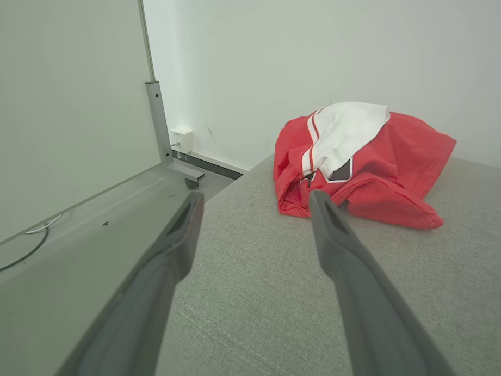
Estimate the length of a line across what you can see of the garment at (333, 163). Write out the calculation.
True size ≈ 22.3 cm
Opposite edges: (274, 157), (439, 174)
Size in pixels = √((439 − 274)² + (174 − 157)²) = 166 px
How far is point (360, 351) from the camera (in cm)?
6.1
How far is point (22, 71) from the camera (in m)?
0.586
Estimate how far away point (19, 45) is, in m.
0.567
